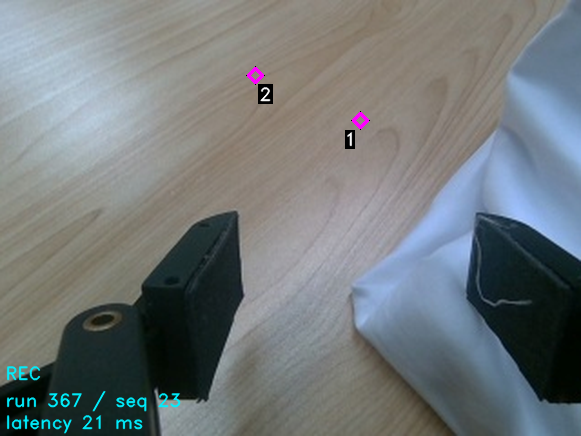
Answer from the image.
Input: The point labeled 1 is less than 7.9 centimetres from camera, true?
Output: no
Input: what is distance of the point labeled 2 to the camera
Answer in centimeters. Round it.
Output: 21 centimetres
